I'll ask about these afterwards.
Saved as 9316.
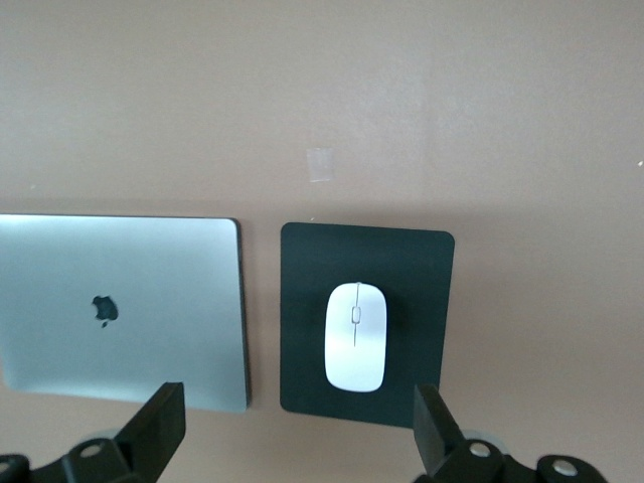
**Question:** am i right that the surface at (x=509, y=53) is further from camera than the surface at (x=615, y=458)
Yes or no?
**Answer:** No

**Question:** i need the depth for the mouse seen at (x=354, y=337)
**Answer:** Approximately 365 millimetres

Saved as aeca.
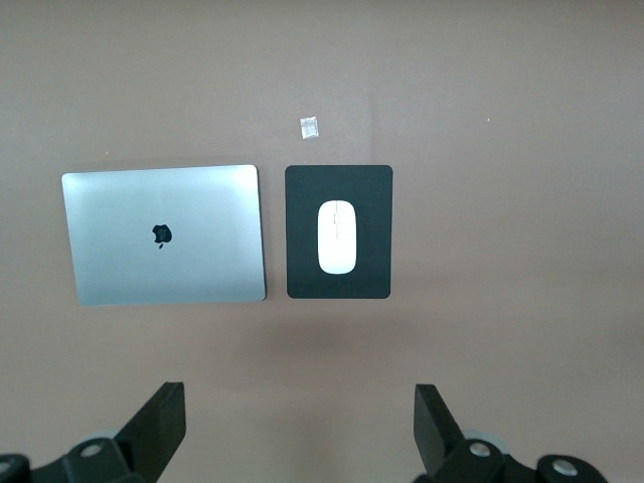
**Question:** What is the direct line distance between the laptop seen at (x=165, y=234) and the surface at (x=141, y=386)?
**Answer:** Approximately 268 millimetres

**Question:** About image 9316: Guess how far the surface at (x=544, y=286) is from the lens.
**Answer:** Approximately 349 millimetres

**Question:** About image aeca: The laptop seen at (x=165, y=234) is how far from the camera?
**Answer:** Approximately 605 millimetres

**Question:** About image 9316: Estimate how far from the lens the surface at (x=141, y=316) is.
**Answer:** Approximately 414 millimetres

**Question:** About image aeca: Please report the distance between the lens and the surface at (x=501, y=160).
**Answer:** Approximately 583 millimetres

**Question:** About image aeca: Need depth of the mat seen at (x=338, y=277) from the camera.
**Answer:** Approximately 616 millimetres

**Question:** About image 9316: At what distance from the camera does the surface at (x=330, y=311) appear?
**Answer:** Approximately 369 millimetres

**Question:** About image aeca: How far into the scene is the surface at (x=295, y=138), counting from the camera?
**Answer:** Approximately 587 millimetres

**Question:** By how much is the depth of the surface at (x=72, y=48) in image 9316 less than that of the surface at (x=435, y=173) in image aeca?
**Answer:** 214 millimetres

